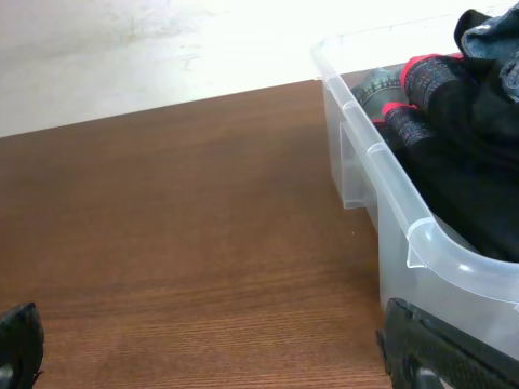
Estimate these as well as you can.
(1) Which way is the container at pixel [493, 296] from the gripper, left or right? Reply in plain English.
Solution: The container at pixel [493, 296] lies to the gripper's right.
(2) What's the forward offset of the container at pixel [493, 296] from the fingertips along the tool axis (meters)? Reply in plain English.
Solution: The forward distance from the fingertips along the tool axis to the container at pixel [493, 296] is 0.018 m.
